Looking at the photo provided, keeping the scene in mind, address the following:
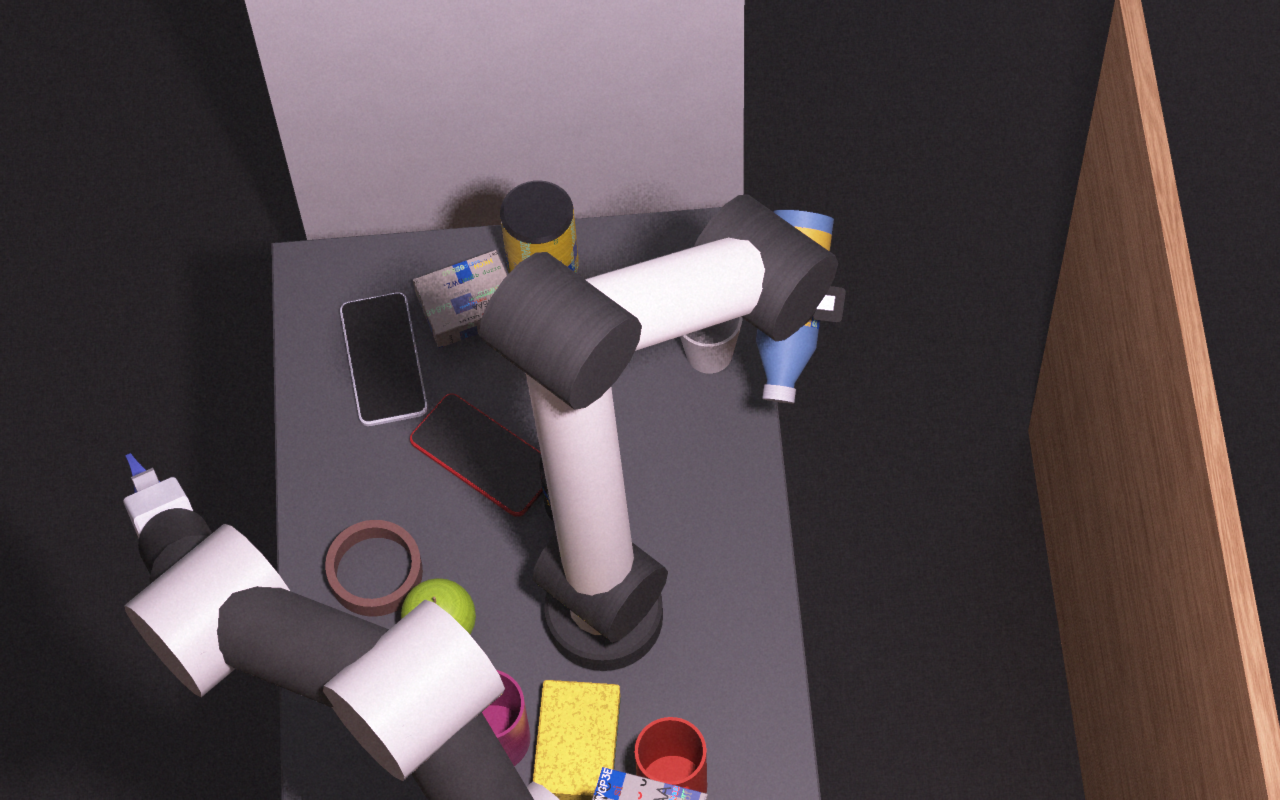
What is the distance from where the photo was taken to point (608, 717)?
2.687m

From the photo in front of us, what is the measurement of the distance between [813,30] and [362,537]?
4.220ft

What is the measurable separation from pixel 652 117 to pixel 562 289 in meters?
1.083

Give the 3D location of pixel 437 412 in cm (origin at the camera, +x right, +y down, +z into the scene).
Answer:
(-20.4, 1.3, 286.5)

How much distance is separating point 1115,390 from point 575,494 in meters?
0.710

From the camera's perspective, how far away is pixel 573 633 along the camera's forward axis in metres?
2.721

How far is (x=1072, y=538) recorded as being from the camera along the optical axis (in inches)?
127.59

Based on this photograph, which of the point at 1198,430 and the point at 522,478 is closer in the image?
the point at 1198,430

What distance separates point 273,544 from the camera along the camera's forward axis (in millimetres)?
3482

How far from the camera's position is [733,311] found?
2.326m

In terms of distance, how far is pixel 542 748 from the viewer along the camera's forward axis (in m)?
2.675

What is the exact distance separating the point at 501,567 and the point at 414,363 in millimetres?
243

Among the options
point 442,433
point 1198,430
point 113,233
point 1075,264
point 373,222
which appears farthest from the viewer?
point 113,233

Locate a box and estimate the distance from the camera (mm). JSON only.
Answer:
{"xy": [459, 296], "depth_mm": 2902}

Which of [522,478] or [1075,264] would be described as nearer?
[522,478]

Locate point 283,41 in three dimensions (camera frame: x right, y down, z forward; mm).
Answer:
(-384, -386, 3066)

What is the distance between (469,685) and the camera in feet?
7.528

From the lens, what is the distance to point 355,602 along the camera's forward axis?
275.5 cm
